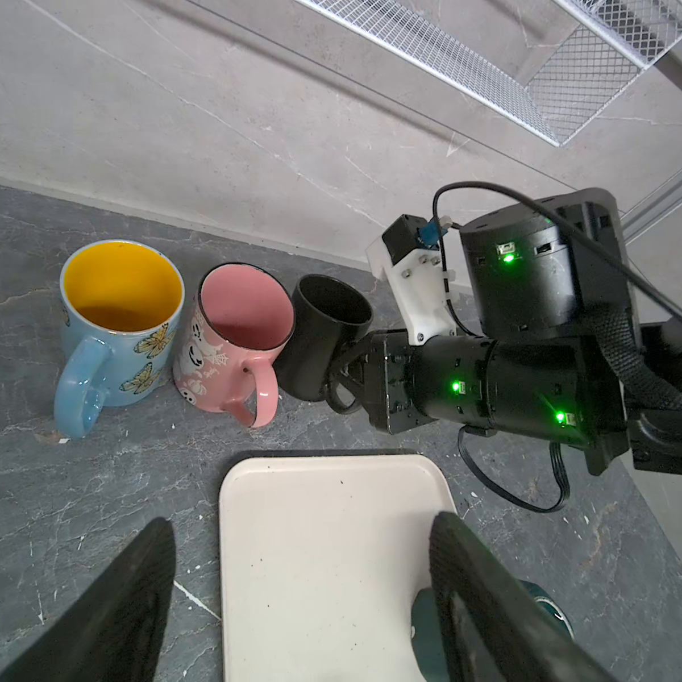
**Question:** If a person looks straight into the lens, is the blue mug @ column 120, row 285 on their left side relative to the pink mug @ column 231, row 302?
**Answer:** No.

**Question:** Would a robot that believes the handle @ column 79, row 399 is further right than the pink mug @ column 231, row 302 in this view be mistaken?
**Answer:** Yes.

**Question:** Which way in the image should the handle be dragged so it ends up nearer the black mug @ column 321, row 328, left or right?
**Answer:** Right.

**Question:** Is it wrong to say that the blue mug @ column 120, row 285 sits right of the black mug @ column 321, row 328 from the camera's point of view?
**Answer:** Yes.

